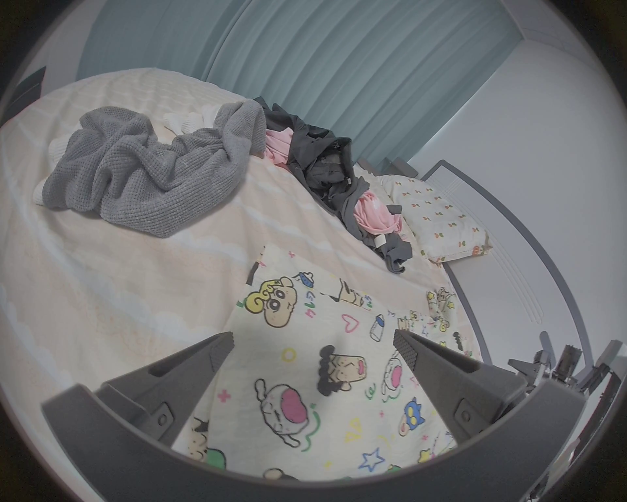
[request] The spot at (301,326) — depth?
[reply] 138 mm
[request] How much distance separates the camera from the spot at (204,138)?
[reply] 174 mm
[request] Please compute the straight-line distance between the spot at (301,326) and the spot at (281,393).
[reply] 56 mm
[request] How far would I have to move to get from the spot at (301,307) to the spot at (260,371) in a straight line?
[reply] 64 mm
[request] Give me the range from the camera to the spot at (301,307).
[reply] 149 mm
